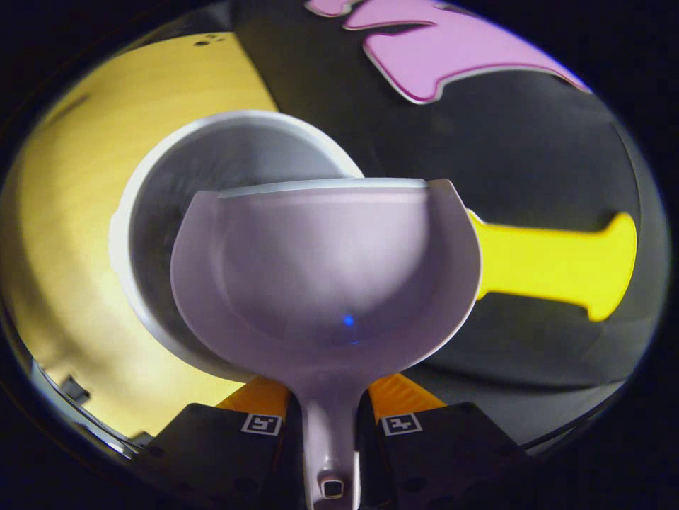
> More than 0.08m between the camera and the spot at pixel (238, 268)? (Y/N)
Y
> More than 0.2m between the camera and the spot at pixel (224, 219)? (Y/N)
N
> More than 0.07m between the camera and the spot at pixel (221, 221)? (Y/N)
Y
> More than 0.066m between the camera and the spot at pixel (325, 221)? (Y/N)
Y
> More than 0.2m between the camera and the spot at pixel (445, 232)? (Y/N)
N
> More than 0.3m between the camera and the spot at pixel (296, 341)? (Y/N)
N
